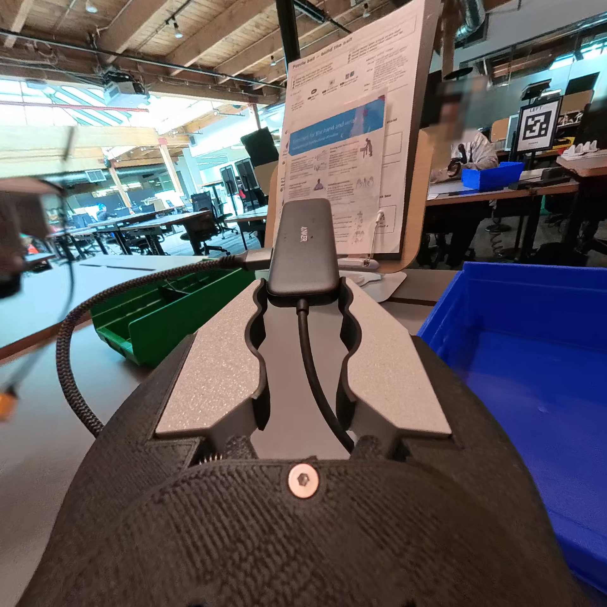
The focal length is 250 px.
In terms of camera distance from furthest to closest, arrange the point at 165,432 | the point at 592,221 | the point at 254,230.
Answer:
1. the point at 254,230
2. the point at 592,221
3. the point at 165,432

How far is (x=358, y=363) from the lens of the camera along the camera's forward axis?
0.080 meters

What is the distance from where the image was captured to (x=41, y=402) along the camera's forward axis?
42.8cm

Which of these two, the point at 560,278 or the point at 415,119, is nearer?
the point at 560,278

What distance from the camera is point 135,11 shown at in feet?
11.532

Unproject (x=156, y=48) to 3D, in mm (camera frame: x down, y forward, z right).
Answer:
(-4649, 4637, -2674)

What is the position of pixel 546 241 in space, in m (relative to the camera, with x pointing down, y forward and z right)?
(-0.571, 2.327, 2.220)

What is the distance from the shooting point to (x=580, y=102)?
3348 millimetres

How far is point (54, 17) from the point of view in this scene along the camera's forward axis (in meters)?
3.441

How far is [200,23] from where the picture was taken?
4223 millimetres

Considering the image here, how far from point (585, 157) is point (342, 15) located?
5587 mm

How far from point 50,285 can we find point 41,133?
586.3cm

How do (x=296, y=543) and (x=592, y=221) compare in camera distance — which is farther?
(x=592, y=221)

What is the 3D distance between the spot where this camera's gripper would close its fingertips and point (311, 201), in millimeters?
87

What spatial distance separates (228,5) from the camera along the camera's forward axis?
155.77 inches

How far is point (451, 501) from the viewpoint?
47 mm

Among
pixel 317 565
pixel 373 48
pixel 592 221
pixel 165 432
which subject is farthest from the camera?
pixel 592 221

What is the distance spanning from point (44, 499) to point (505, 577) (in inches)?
16.73

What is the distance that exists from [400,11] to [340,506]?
2.283 feet

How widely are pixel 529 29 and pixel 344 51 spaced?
730.1 cm

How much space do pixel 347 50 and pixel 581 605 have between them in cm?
70.9

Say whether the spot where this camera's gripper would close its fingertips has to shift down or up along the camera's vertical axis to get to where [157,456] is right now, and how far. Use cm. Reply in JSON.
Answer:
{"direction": "down", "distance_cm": 4.9}

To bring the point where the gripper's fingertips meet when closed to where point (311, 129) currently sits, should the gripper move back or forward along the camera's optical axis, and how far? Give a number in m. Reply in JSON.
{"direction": "forward", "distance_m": 0.372}

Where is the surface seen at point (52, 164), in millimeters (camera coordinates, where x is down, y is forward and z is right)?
(-2663, 4892, -4832)

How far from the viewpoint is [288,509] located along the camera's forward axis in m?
0.046

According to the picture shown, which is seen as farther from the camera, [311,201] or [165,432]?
[311,201]

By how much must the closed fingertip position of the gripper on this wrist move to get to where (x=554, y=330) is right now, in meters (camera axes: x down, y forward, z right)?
(0.050, 0.181, 0.328)
